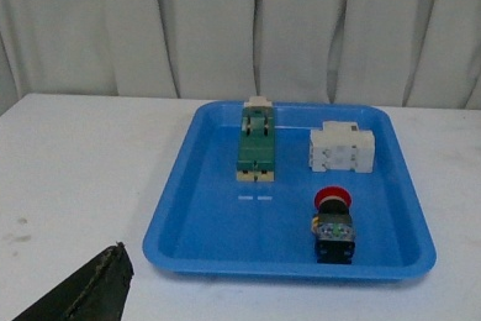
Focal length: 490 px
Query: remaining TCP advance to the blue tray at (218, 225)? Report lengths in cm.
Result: 32.3 centimetres
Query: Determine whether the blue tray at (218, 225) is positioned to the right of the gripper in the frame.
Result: no
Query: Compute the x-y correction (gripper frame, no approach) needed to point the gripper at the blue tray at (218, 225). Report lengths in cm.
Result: left 6.9 centimetres, down 25.5 centimetres
